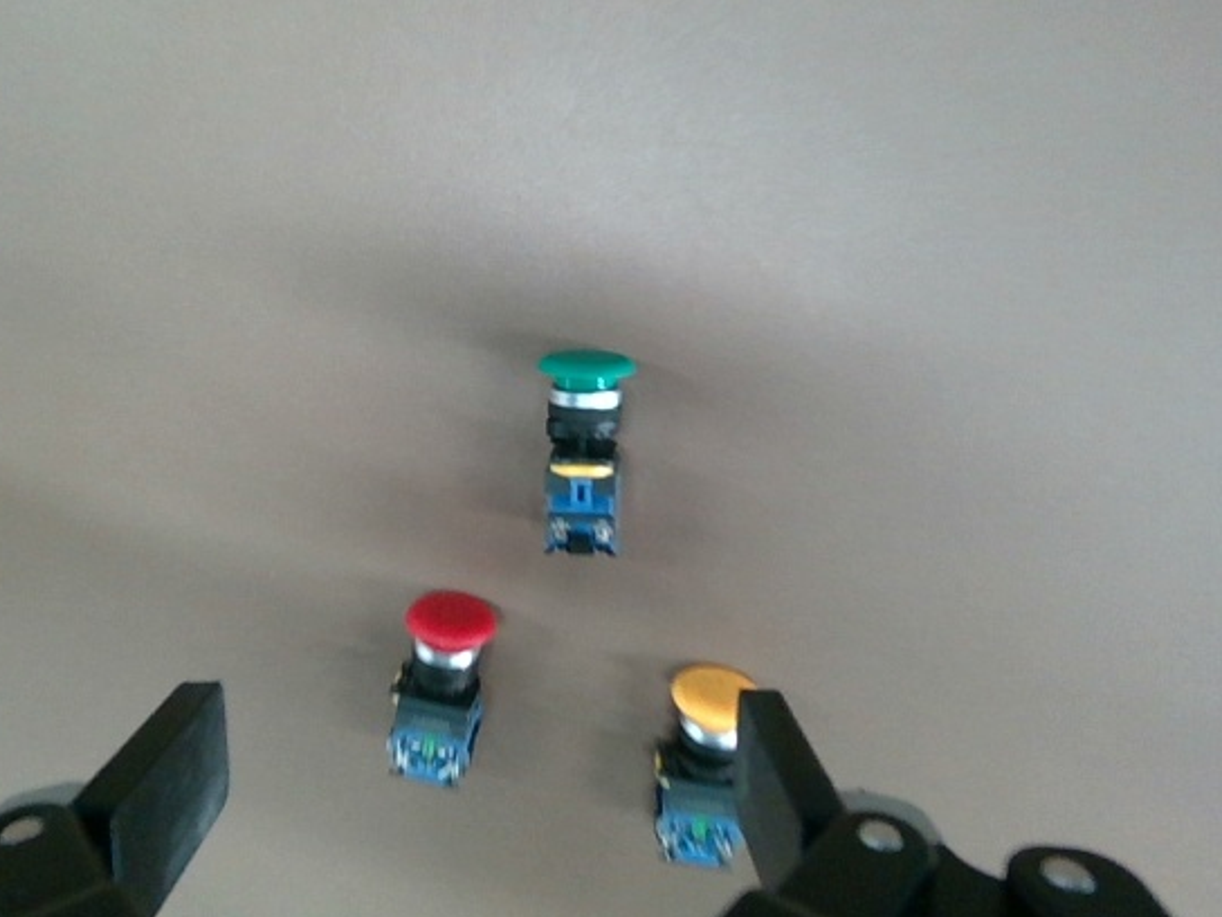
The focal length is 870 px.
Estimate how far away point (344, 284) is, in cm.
36.7
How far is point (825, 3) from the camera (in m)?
0.327
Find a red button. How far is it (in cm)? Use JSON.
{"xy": [448, 621], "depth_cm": 37.0}
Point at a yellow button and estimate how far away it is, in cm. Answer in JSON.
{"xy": [704, 688], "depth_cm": 37.0}
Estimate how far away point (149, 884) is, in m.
0.122
